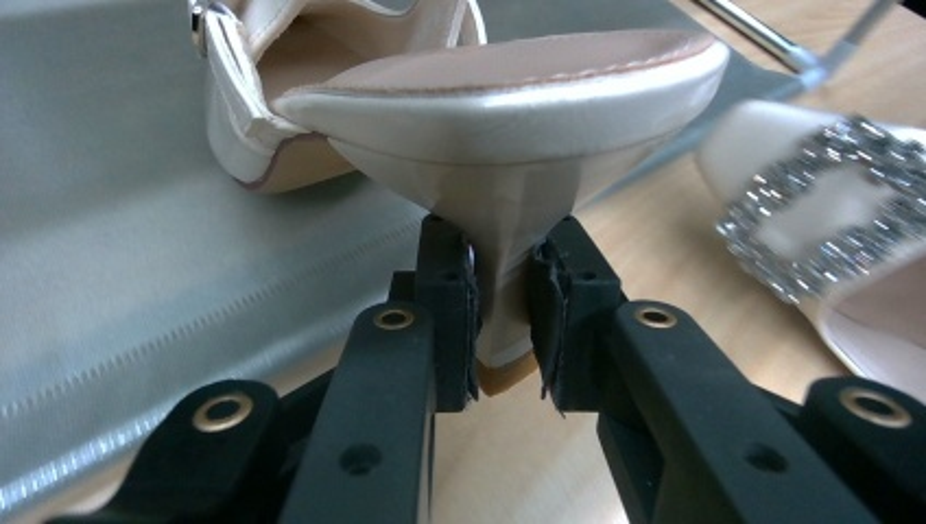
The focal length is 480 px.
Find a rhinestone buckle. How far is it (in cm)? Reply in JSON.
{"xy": [852, 143], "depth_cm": 14.1}
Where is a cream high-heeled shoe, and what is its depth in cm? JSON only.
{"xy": [822, 191], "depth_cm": 14.7}
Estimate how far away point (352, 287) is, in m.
0.165
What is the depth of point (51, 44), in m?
0.208
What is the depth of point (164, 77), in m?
0.208
